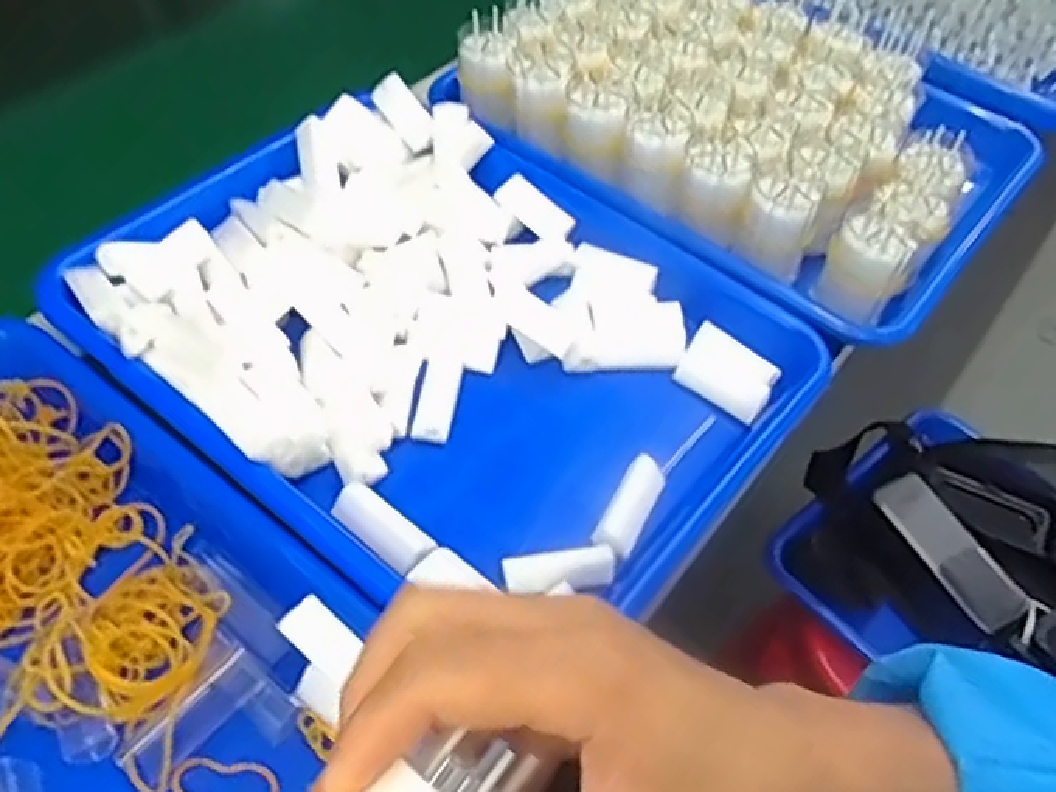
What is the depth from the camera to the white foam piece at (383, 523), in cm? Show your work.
Edge pixels: (339, 493), (420, 560)
Real span parallel to the image plane ~ 4.6 cm
Span in the image = sqrt((420 - 339)**2 + (560 - 493)**2) = 105 px
Focal length ~ 910 px
Depth = focal length * real span / span in the image = 910 * 4.6 / 105 = 39.9 cm
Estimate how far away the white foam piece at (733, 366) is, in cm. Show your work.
Edge pixels: (686, 348), (769, 398)
Real span parallel to the image plane ~ 4.9 cm
Span in the image = sqrt((769 - 686)**2 + (398 - 348)**2) = 97 px
Depth = focal length * real span / span in the image = 910 * 4.9 / 97 = 46.0 cm
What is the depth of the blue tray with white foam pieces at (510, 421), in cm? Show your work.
Edge pixels: (130, 215), (652, 616)
Real span parallel to the image plane ~ 33.5 cm
Span in the image = sqrt((652 - 130)**2 + (616 - 215)**2) = 658 px
Depth = focal length * real span / span in the image = 910 * 33.5 / 658 = 46.3 cm
